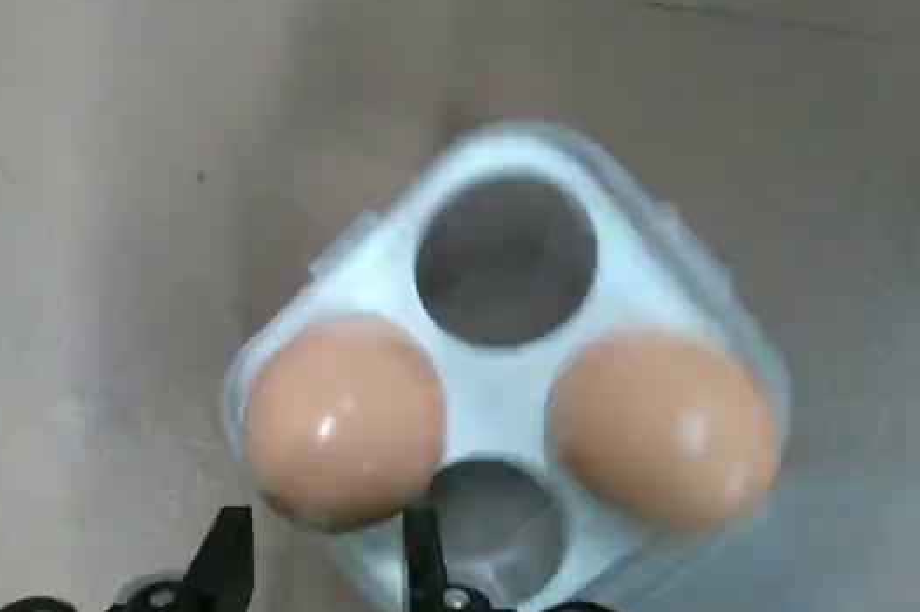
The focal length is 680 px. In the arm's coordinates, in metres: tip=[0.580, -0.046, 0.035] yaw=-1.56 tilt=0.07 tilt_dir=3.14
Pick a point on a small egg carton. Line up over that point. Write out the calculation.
Small egg carton: at (524, 252)
Where the gripper would land: (340, 484)
Error right in the image ≈ 0.049 m
Error up in the image ≈ 0.066 m
Image right, in the arm's axes = (cos(yaw), sin(yaw)) = (cos(-1.56), sin(-1.56)) = (0.011, -1.000)
Image up, in the arm's axes = (-sin(yaw), cos(yaw)) = (1.000, 0.011)
Move = error right · image right + error up · image up = 0.049 · (0.011, -1.000) + 0.066 · (1.000, 0.011) = (0.067, -0.048) m
Goal = tip + move = (0.580, -0.046) + (0.067, -0.048) = (0.647, -0.094) m
Distance to move = √(0.067² + (-0.048)²) = 0.082 m
Lined up before moving (within 0.02 m)? 0.082 ≥ 0.02, so no
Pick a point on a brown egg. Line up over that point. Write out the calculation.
Brown egg: at (663, 426)
Where the gripper would land: (340, 484)
Error right in the image ≈ 0.064 m
Error up in the image ≈ 0.038 m
Image right, in the arm's axes = (cos(yaw), sin(yaw)) = (cos(-1.56), sin(-1.56)) = (0.011, -1.000)
Image up, in the arm's axes = (-sin(yaw), cos(yaw)) = (1.000, 0.011)
Move = error right · image right + error up · image up = 0.064 · (0.011, -1.000) + 0.038 · (1.000, 0.011) = (0.039, -0.064) m
Goal = tip + move = (0.580, -0.046) + (0.039, -0.064) = (0.619, -0.110) m
Distance to move = √(0.039² + (-0.064)²) = 0.075 m
Lined up before moving (within 0.02 m)? 0.075 ≥ 0.02, so no
